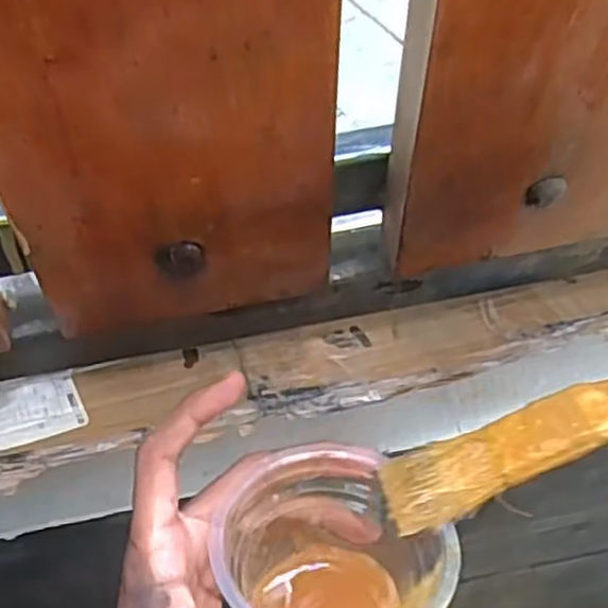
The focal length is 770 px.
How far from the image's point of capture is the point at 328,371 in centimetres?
40.2

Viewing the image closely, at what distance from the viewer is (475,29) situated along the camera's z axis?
0.915 ft

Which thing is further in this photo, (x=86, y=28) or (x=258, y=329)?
(x=258, y=329)

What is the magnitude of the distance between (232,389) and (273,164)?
0.300ft

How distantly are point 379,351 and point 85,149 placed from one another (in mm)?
200

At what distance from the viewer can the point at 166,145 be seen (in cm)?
28.9

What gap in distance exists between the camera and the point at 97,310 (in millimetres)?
366

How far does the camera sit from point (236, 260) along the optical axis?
14.02 inches

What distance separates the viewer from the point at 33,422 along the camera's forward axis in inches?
14.85

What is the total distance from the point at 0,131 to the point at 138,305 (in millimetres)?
123

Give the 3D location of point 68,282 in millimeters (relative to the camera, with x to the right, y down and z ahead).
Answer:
(-105, -10, 339)

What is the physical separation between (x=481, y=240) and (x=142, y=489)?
0.204 metres

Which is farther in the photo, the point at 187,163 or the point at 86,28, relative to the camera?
the point at 187,163

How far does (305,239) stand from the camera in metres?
0.354

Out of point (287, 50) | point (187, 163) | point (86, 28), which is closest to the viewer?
point (86, 28)

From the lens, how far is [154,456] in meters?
0.290

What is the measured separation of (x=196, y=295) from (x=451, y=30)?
16.8 centimetres

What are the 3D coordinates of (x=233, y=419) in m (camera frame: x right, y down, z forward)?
(-0.034, 0.057, 0.374)

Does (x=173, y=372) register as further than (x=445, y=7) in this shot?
Yes

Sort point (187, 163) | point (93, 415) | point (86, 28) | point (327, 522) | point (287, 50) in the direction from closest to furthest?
1. point (86, 28)
2. point (287, 50)
3. point (187, 163)
4. point (327, 522)
5. point (93, 415)

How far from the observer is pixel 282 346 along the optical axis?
1.389 feet

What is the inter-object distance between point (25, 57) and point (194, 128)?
6.5 cm

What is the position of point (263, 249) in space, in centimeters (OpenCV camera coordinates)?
(-1.9, -2.5, 35.5)
